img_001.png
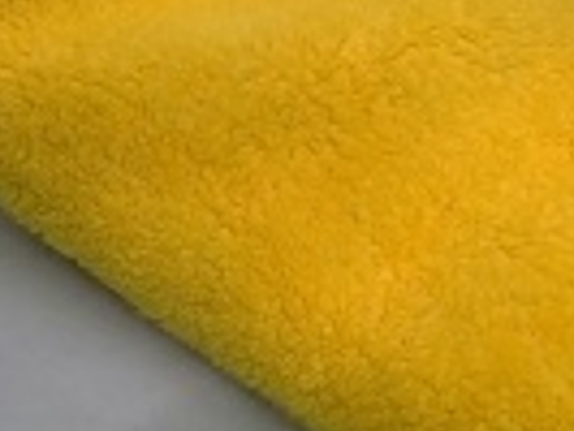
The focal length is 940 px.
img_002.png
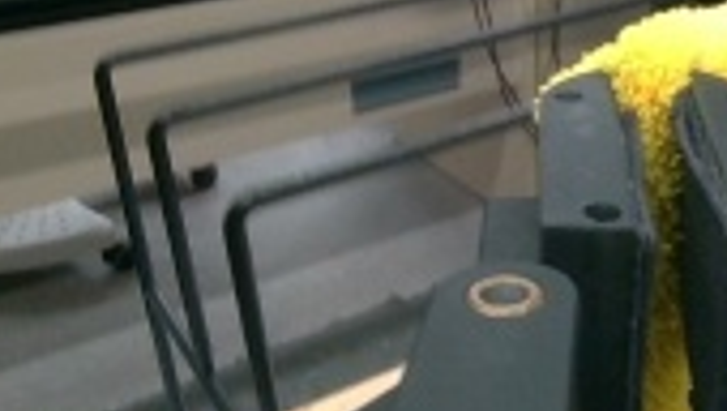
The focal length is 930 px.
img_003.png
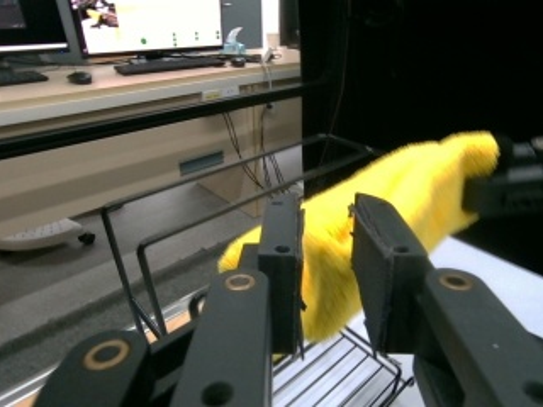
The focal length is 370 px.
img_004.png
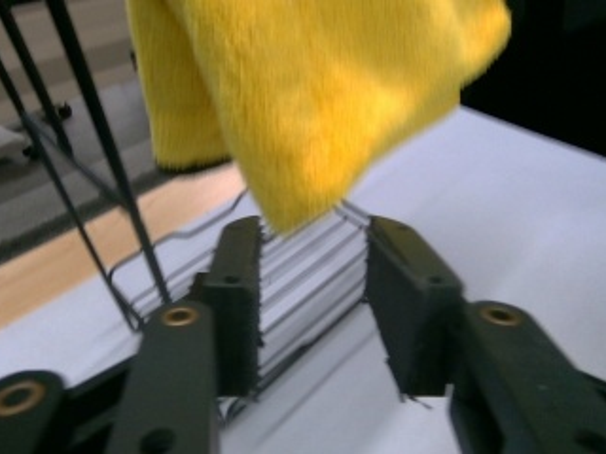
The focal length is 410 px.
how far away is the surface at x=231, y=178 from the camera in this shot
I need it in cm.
48.1 cm
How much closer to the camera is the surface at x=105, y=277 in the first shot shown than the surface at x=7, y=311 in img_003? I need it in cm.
123.0 cm
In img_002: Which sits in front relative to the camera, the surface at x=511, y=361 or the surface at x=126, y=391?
The surface at x=511, y=361
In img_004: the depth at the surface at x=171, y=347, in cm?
6.2 cm
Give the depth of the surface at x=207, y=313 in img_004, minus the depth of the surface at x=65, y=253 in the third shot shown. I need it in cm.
-159.4 cm
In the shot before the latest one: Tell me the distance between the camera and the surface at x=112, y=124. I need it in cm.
95.3 cm
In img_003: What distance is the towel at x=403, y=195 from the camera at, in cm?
16.3 cm
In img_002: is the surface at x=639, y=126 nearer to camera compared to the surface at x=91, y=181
Yes
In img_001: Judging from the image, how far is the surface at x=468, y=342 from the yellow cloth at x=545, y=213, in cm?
3.0 cm
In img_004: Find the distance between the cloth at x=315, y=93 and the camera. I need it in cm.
12.2 cm
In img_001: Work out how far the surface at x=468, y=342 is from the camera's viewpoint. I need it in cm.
14.1 cm
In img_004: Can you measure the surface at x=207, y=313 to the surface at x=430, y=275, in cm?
4.1 cm
